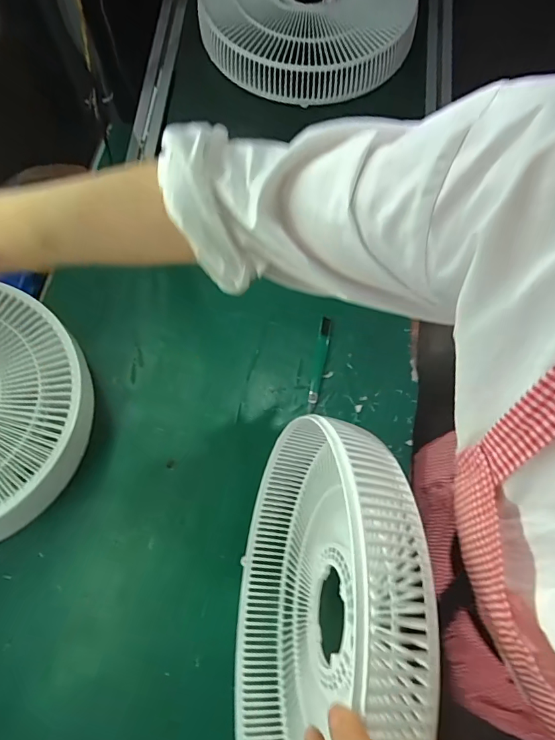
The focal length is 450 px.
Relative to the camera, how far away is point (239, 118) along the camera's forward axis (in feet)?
2.725

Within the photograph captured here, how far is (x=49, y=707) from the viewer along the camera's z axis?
49.9cm

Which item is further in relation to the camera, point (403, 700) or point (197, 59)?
point (197, 59)

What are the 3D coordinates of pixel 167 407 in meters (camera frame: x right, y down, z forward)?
(-0.157, 0.059, 0.651)

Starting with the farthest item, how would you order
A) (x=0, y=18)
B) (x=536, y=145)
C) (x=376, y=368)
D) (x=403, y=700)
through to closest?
1. (x=0, y=18)
2. (x=376, y=368)
3. (x=403, y=700)
4. (x=536, y=145)

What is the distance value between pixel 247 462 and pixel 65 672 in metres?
0.337

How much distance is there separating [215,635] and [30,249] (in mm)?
464

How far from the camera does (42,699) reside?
0.503m

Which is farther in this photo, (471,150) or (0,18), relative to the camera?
(0,18)

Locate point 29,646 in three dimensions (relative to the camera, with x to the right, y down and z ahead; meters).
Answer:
(-0.302, 0.341, 0.527)

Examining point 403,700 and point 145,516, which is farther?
point 145,516

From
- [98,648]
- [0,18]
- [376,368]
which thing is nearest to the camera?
[98,648]

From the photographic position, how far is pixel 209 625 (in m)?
0.530

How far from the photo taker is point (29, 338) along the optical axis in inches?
23.59

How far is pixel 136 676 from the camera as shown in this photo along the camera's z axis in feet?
1.690

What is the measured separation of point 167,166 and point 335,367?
0.423 metres

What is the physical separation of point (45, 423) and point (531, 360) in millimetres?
537

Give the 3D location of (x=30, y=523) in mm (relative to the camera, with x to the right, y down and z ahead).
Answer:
(-321, 204, 578)

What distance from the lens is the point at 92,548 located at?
0.569 m

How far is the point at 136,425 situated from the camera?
2.109 feet

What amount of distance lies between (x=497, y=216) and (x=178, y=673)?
577mm

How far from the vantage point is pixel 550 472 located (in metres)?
0.217

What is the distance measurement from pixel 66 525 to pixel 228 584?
0.748 ft
